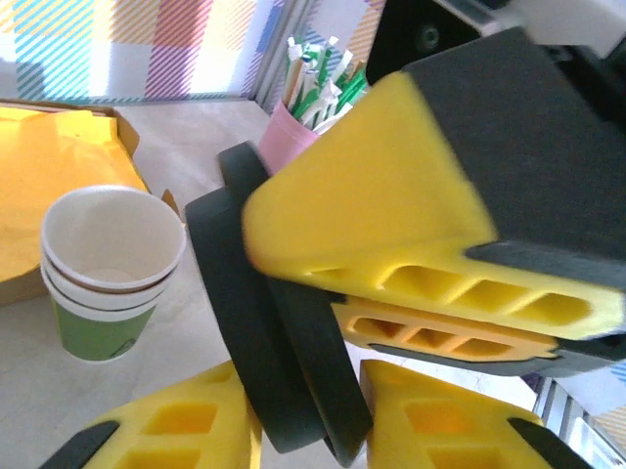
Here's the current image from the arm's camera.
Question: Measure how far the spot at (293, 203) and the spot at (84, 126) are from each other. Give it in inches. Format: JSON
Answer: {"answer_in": 18.1}

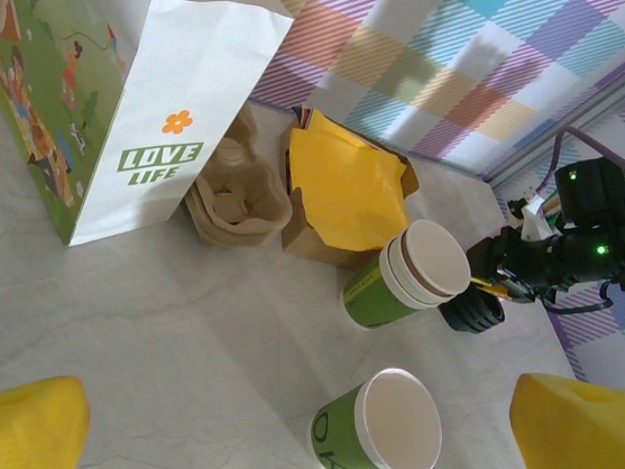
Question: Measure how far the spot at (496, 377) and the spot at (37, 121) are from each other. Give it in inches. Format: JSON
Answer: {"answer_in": 25.8}

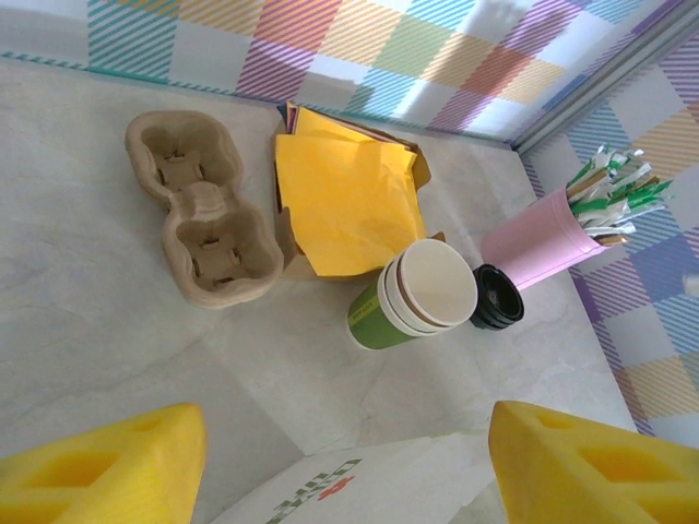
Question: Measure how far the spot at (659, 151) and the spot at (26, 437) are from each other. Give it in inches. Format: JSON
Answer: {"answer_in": 35.8}

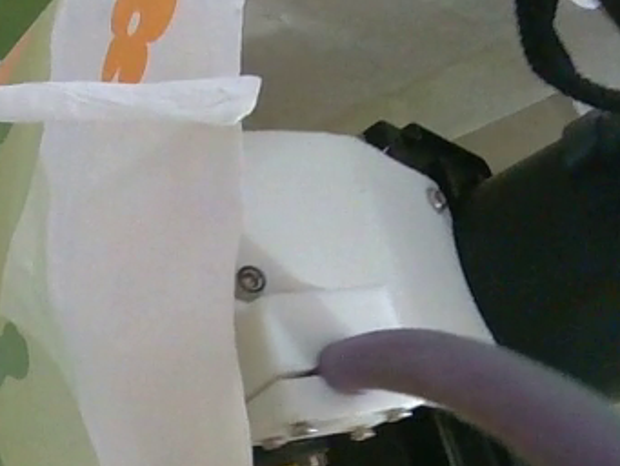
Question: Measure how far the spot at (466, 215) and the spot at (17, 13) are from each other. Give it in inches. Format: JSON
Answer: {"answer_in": 9.2}

